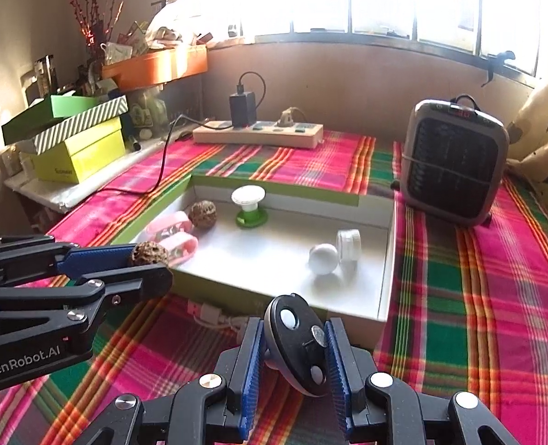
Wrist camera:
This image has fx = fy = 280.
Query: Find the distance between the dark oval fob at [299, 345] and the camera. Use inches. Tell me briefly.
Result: From the lens, the dark oval fob at [299, 345] is about 4.1 in away.
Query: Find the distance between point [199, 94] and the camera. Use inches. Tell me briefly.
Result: From the lens, point [199, 94] is about 27.5 in away.
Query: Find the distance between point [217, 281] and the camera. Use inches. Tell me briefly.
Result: From the lens, point [217, 281] is about 7.3 in away.
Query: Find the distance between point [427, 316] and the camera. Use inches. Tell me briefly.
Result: From the lens, point [427, 316] is about 7.5 in away.
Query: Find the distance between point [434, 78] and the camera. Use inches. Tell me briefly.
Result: From the lens, point [434, 78] is about 18.0 in away.
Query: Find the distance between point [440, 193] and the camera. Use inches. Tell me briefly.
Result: From the lens, point [440, 193] is about 10.8 in away.
